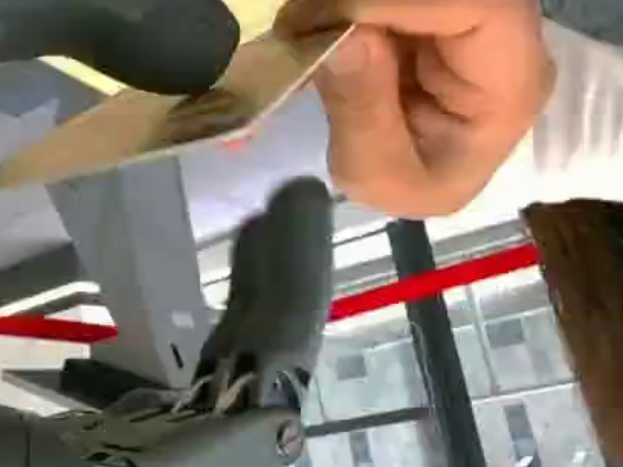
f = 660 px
Q: From the camera, how far is point (464, 412) (m)?
A: 2.84 m.
Q: quick q: point (124, 238) under 2 m from the cam? Write 1 for yes and 0 for no.
A: 1
Q: Does point (37, 302) lie beyond 2 m of the camera? Write 1 for yes and 0 for no.
A: 1
Q: i need the depth for point (133, 328)
Measure in m.
A: 1.11 m.
